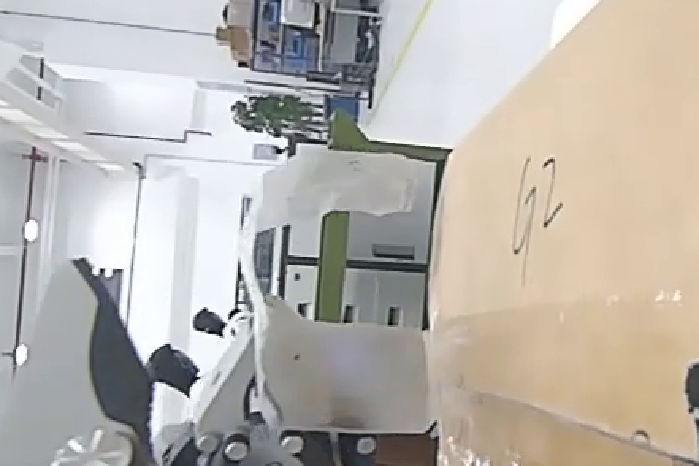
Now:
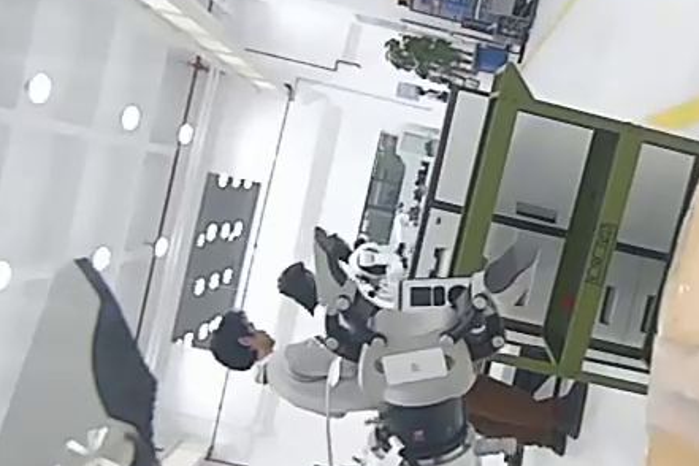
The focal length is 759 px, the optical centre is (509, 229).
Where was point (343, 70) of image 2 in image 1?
[193, 140]
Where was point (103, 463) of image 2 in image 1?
on the gripper
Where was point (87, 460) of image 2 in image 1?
on the gripper
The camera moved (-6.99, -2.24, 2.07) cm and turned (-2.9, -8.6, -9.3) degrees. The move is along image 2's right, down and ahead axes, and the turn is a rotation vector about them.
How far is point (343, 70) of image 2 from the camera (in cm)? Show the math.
Same point in image 1: (193, 140)
Lens distortion: small
Without the rotation = (193, 140) rotated by (2.9, 8.6, 9.3) degrees = (338, 67)
Parallax in x = 338 − 343 = -5 px, too small to triangulate
Estimated depth ≈ 651.4 cm
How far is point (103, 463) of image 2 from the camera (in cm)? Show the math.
Same point in image 1: it moves with the camera, so can't triangulate
Estimated depth ≈ 8.2 cm
